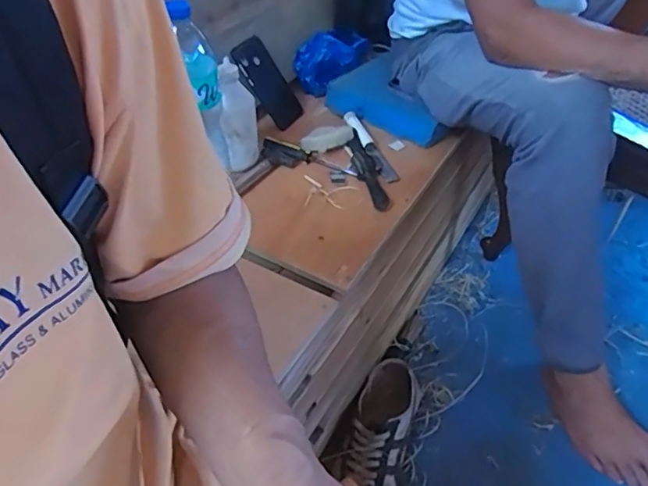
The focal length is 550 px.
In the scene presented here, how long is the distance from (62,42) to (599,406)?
2.794ft

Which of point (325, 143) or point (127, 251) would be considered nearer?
point (127, 251)

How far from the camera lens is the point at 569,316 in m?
0.755

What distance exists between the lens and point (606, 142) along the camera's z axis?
64.4 cm

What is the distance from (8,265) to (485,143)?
940 millimetres

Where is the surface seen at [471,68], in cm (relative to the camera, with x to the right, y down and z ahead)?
(20.2, -23.9, 75.2)

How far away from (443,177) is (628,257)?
19.58 inches

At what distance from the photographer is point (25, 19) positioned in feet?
0.687

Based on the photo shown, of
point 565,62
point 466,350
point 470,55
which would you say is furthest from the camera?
point 466,350

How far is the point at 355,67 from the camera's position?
0.935 m

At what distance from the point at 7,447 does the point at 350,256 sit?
0.521 metres

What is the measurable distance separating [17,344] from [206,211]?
0.138 m

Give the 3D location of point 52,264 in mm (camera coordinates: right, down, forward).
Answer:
(-121, 10, 245)

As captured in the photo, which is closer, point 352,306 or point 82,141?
point 82,141

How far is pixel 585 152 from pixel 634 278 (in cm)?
54.5

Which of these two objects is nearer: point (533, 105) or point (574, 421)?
point (533, 105)

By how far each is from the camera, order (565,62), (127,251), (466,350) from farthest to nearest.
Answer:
(466,350) > (565,62) > (127,251)

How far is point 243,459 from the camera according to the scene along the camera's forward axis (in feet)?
0.885

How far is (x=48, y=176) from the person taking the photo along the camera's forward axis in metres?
0.241

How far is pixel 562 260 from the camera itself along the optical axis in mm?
730

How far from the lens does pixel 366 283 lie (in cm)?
74.0

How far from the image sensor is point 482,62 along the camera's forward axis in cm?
73.1

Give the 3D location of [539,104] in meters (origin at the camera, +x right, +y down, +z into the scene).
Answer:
(0.259, -0.167, 0.660)
